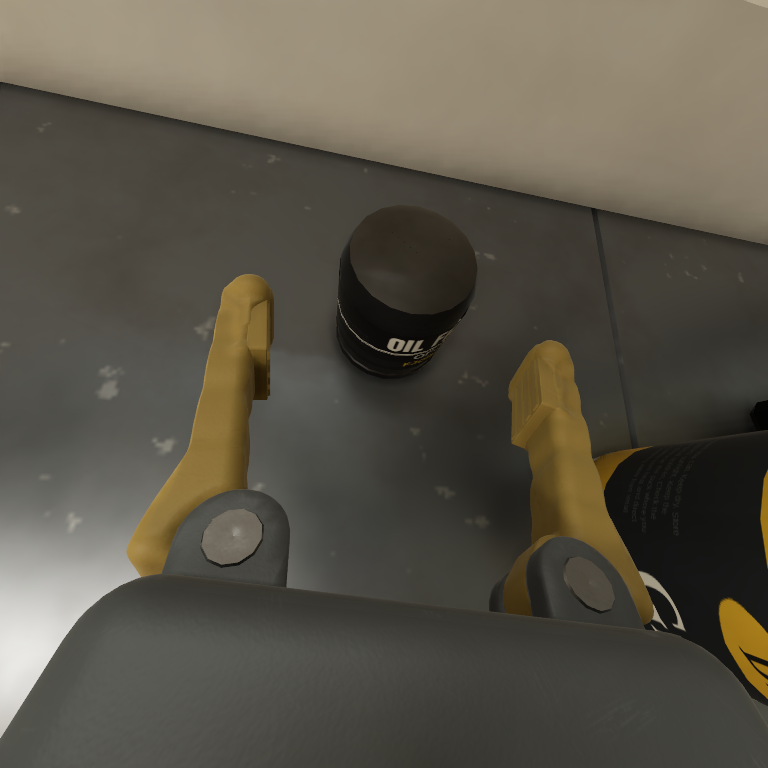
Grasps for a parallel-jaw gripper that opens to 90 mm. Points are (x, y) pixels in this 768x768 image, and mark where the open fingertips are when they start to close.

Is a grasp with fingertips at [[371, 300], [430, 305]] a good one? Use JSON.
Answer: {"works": false, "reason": "too_narrow"}

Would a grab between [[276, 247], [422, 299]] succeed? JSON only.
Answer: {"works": false, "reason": "finger_hits_object"}

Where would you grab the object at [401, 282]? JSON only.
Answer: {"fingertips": [[330, 265], [473, 319]]}

